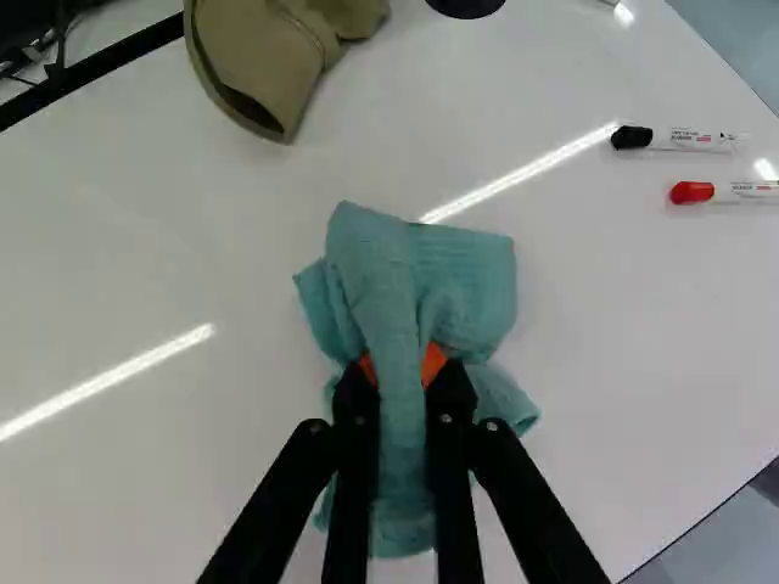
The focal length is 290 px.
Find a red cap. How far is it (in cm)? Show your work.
Pixel: (688, 194)
Edge pixels: (671, 192), (713, 192)
Size in pixels = 713 - 671 = 42 px
Real size ≈ 3.3 cm
Distance = focal length · real size / size in pixels = 290 · 3.3 / 42 = 22.8 cm
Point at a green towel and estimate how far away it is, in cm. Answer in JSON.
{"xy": [396, 285], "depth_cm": 15.4}
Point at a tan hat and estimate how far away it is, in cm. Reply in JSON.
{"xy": [261, 54], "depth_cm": 24.0}
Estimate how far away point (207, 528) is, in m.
0.199
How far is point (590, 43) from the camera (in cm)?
28.1
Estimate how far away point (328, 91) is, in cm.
27.2
